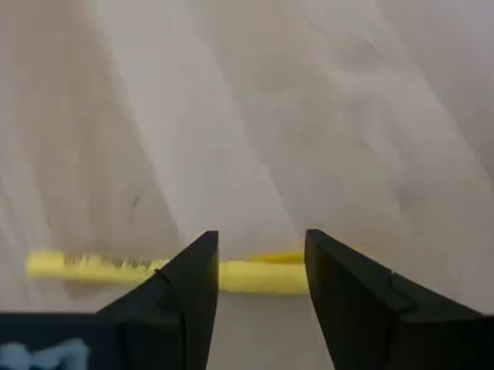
Left or right: where is the yellow pencil at (x=94, y=268) relative to the jaws? Answer: left
If the gripper moves 2.4 centimetres in the direction it points, is it still short of the yellow pencil at (x=94, y=268), or not? (Y/N) Answer: N
